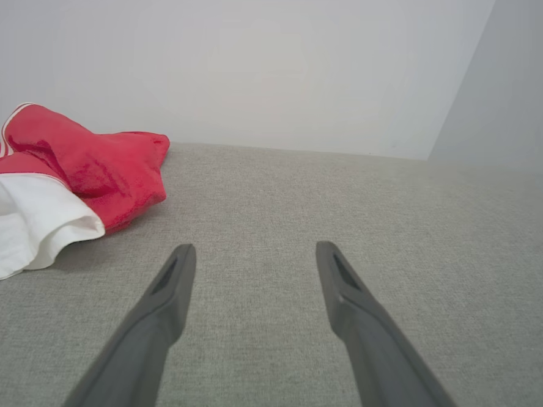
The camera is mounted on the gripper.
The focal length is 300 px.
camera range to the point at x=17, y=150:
28.7 centimeters
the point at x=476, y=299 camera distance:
24.2 centimeters
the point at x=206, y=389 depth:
17.0 centimeters
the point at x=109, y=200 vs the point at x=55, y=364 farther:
the point at x=109, y=200
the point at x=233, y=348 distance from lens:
18.9 centimeters
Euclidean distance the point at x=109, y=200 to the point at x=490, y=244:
36.1 centimeters
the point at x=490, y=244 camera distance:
29.9 centimeters
